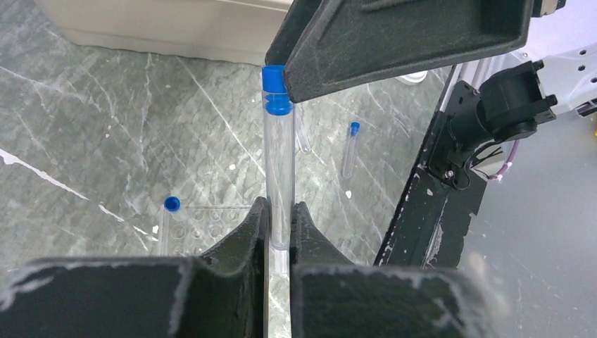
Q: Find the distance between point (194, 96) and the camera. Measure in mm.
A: It's 388mm away.
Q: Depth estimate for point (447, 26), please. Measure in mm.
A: That's 104mm.
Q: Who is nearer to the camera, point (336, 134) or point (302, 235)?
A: Point (302, 235), I think.
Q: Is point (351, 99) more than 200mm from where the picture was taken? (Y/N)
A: Y
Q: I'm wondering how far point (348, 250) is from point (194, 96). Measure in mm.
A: Around 281mm.
